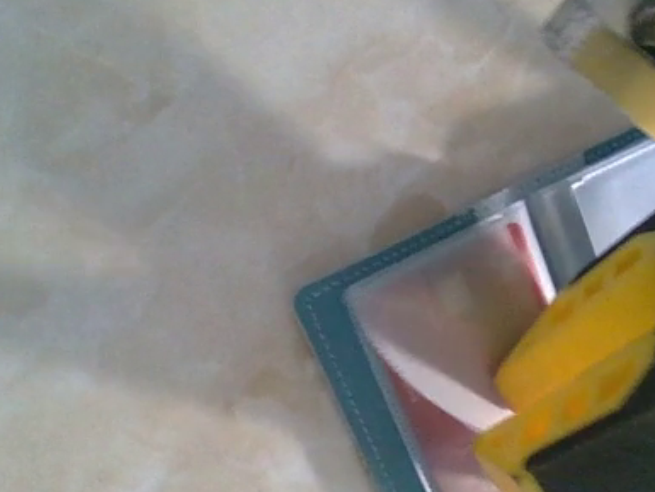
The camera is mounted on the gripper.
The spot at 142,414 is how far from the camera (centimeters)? about 17.4 cm
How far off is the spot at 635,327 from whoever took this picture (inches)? about 6.3 in
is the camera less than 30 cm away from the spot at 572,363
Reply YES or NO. YES
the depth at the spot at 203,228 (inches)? about 7.0 in
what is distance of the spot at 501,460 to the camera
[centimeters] about 14.5 cm
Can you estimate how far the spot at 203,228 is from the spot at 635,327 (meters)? about 0.113 m
